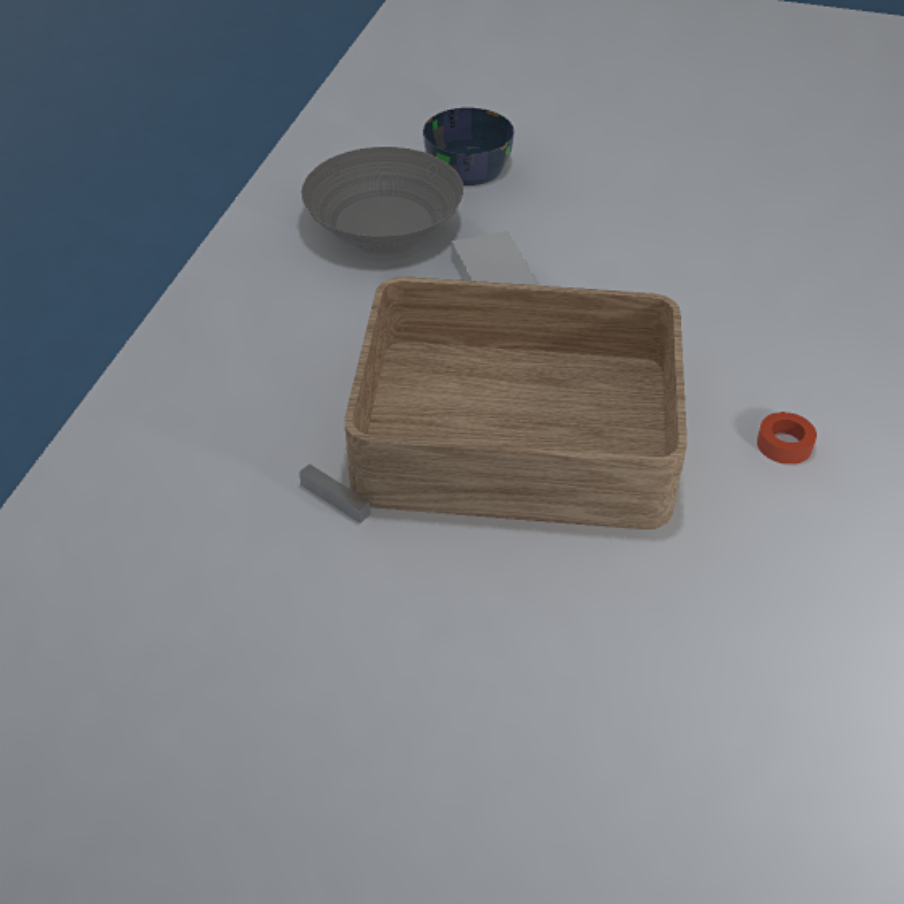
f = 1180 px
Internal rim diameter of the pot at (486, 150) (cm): 11.1
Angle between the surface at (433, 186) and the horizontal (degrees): 49
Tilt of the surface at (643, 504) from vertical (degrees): 0
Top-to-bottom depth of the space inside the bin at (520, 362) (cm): 8.0
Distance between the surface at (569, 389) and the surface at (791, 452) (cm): 22.9
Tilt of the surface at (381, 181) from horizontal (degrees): 47
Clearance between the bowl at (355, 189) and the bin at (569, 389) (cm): 12.4
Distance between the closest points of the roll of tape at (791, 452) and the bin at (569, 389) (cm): 8.4
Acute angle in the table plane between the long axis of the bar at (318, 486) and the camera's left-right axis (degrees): 39
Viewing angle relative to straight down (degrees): 45
